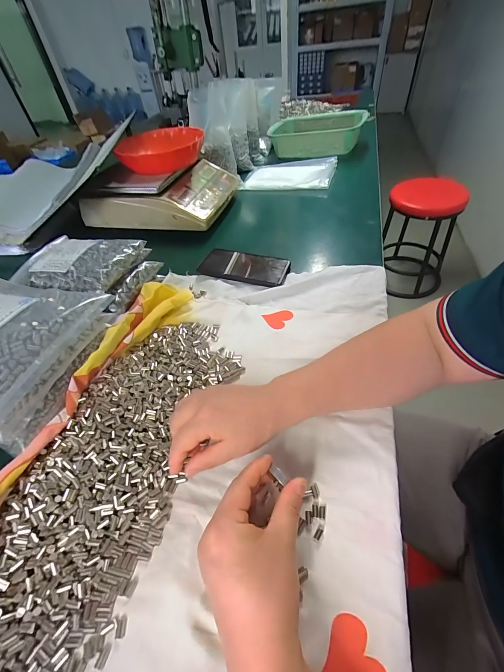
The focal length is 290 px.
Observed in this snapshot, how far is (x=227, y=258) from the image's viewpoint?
56.5cm

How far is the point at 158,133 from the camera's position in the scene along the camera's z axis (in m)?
0.725

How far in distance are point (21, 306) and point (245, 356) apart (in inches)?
11.13

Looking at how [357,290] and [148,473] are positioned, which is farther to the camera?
[357,290]

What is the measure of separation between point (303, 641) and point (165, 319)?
1.302 feet

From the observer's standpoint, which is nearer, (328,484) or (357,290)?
(328,484)

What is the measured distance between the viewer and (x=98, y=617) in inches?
9.19

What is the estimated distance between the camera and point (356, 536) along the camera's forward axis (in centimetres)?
25.3

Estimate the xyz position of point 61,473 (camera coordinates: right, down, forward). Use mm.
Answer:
(-189, 136, 291)

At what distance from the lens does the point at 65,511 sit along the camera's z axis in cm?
27.5

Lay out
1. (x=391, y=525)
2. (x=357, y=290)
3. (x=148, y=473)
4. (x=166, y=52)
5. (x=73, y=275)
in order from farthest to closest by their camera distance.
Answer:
(x=166, y=52) > (x=357, y=290) > (x=73, y=275) > (x=148, y=473) > (x=391, y=525)

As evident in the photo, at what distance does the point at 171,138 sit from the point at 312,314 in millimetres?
599

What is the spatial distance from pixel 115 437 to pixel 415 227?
174.0 cm

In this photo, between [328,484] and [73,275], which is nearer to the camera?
[328,484]

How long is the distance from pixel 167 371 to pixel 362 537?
27.7 cm

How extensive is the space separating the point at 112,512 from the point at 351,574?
218 mm

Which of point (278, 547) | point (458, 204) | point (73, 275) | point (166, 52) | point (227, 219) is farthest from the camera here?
point (458, 204)

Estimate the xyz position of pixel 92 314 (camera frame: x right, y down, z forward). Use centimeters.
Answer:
(-20.4, -2.8, 37.4)

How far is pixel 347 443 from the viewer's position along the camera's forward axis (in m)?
0.308

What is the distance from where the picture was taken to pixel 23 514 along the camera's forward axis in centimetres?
27.0

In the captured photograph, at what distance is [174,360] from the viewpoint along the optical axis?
1.317 ft

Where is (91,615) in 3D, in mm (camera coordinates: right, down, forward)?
(-128, 224, 234)

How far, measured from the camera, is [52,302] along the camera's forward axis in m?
0.372
